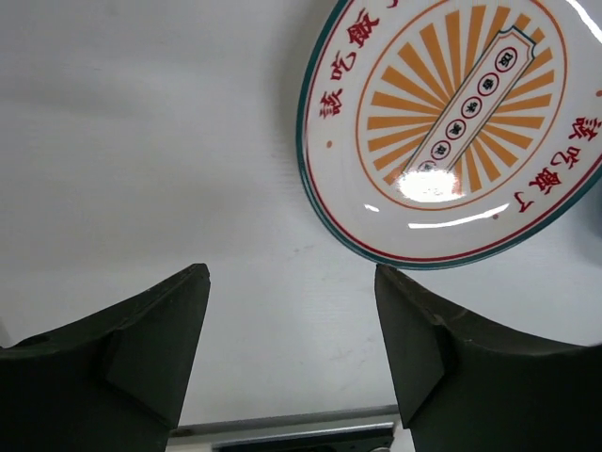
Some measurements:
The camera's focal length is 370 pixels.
(1) Estimate depth: the orange-centred plate near x=451, y=132. A rough figure will do. Write numbers in words.
Solution: twenty-two centimetres
(2) Distance of the surface at x=407, y=237 from the lens? A rough figure will do. Write numbers in words.
Solution: twenty-five centimetres
(3) which one closer to camera, the surface at x=571, y=210 or the surface at x=60, y=157?
Solution: the surface at x=60, y=157
(4) Between the surface at x=413, y=67 and the surface at x=539, y=373, which is at greater depth?
Solution: the surface at x=413, y=67
